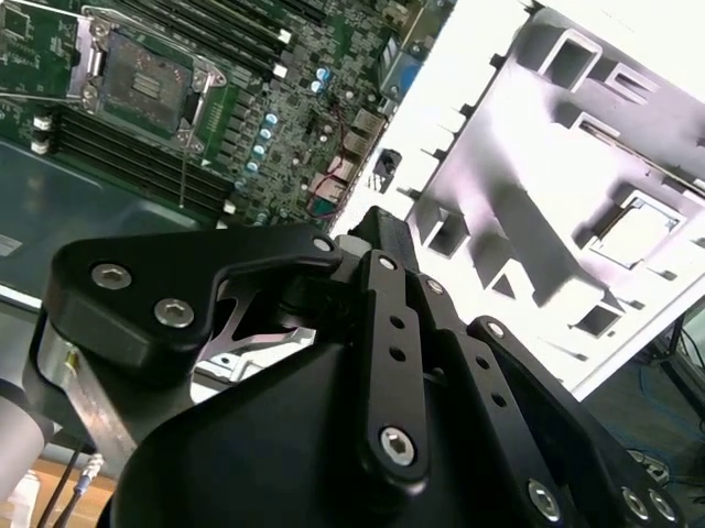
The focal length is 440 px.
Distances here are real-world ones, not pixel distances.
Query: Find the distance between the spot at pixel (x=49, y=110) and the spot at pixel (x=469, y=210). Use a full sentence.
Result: The actual distance between the spot at pixel (x=49, y=110) and the spot at pixel (x=469, y=210) is close to 337 mm.
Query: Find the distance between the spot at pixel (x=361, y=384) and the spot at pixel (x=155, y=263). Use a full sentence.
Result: The actual distance between the spot at pixel (x=361, y=384) and the spot at pixel (x=155, y=263) is close to 46 mm.
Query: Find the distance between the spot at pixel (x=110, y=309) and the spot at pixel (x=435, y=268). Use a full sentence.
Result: The actual distance between the spot at pixel (x=110, y=309) and the spot at pixel (x=435, y=268) is close to 364 mm.
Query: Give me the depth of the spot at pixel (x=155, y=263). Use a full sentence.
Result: The z-distance from the camera to the spot at pixel (x=155, y=263) is 84 mm.
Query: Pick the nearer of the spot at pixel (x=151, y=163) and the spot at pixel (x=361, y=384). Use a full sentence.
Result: Looking at the spot at pixel (x=151, y=163) and the spot at pixel (x=361, y=384), the camera sits closer to the spot at pixel (x=361, y=384).
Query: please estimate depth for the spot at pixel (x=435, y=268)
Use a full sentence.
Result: The spot at pixel (x=435, y=268) lies at roughly 414 mm from the camera.
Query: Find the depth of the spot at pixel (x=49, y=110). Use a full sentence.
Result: The spot at pixel (x=49, y=110) is at a depth of 318 mm.
